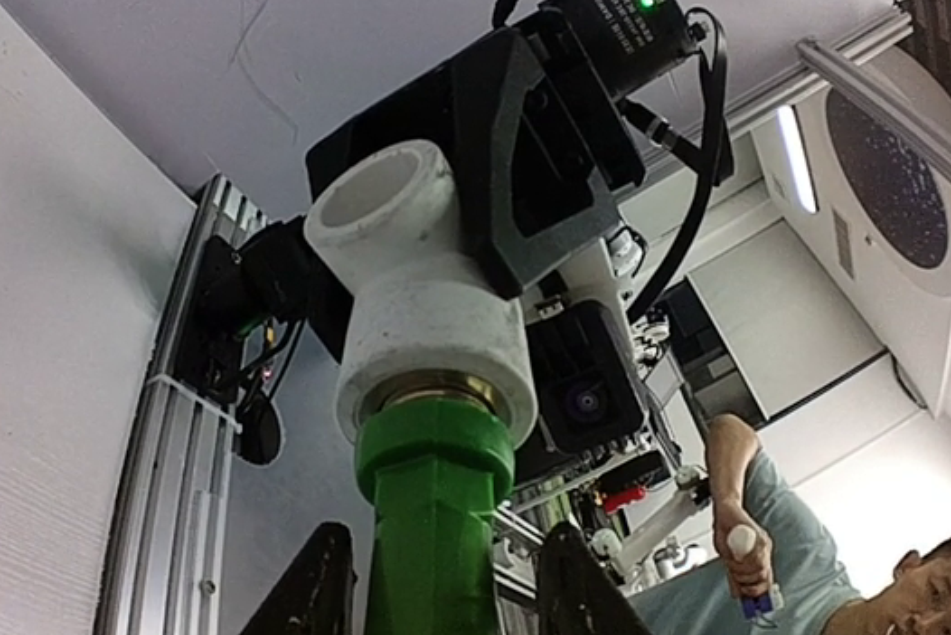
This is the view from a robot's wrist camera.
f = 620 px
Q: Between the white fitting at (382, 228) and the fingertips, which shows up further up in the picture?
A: The white fitting at (382, 228)
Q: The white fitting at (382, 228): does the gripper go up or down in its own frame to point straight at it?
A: Up
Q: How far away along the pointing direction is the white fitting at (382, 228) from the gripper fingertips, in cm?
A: 4.7 centimeters
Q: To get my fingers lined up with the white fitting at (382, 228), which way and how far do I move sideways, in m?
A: Left by 0.014 meters
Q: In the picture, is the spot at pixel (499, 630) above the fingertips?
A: No
